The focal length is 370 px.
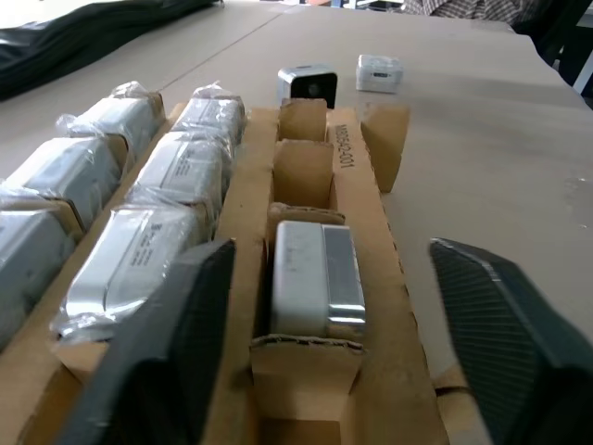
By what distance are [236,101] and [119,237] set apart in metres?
0.108

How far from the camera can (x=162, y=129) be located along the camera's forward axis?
0.615ft

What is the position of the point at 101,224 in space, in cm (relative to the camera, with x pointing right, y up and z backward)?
(-6.8, 0.0, -12.7)

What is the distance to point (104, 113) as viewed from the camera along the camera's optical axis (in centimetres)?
16.6

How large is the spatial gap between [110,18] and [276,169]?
36.6 centimetres

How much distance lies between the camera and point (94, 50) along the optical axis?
37.4 cm

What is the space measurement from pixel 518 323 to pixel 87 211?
0.429 ft

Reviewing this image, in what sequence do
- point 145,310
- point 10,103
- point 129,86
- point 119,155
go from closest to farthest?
point 145,310, point 119,155, point 129,86, point 10,103

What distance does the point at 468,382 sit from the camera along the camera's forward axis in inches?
3.36

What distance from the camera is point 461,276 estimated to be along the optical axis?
0.300ft

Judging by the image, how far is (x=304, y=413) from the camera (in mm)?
100

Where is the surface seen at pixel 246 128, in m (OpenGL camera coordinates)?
(-0.026, 0.051, -0.190)

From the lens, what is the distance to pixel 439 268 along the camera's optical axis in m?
0.104

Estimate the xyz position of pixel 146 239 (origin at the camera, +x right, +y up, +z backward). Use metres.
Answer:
(-0.042, -0.004, -0.102)

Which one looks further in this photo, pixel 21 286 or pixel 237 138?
pixel 237 138

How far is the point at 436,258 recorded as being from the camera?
10.6cm

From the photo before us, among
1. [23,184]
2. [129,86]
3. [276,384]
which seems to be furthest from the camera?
[129,86]

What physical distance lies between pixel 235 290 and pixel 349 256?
3.5 centimetres

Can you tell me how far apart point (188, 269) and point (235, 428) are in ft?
0.120

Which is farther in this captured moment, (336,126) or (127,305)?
(336,126)

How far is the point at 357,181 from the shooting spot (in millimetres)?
152

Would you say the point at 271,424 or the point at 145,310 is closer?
the point at 145,310

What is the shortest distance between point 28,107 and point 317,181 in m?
0.258
